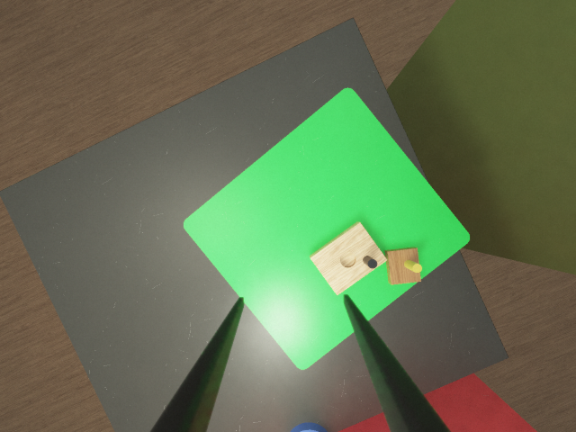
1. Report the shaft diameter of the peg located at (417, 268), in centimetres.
1.6cm
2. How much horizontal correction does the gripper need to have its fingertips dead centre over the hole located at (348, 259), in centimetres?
10.6cm
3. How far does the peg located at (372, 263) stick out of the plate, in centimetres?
3.2cm
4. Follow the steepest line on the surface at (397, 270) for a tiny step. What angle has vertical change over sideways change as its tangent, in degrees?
0°
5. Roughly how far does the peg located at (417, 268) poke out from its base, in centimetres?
3.4cm
